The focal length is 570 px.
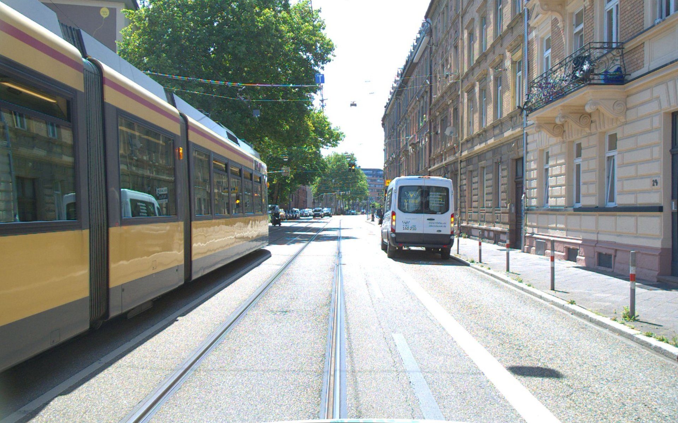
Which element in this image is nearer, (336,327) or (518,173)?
(336,327)

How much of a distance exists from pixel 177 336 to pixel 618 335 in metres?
5.61

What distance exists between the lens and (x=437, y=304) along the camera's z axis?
370 inches

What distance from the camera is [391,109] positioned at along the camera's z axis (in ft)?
247

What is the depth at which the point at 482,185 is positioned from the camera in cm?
2734

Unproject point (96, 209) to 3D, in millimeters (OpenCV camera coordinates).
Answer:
(-2537, 11, 5844)

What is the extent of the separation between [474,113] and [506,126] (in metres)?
5.73

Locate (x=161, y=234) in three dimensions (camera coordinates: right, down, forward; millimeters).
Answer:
(-2532, 352, 7894)

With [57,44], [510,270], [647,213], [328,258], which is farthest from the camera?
[328,258]

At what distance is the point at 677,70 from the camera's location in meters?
11.2

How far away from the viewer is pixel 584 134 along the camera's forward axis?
614 inches

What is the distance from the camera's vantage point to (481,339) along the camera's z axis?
272 inches

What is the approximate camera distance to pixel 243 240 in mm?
14559

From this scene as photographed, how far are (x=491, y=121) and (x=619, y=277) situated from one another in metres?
13.7

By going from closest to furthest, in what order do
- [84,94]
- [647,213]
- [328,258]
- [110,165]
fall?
1. [84,94]
2. [110,165]
3. [647,213]
4. [328,258]

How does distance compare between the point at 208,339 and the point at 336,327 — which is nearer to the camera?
the point at 208,339

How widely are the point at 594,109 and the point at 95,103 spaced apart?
37.0ft

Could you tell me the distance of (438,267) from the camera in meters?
15.9

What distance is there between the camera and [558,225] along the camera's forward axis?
17.3 metres

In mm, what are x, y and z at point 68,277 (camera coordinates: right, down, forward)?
(-2512, 606, 5184)

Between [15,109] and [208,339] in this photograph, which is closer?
[15,109]

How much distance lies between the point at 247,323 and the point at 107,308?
215 cm

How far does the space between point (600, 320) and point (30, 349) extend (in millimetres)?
7230
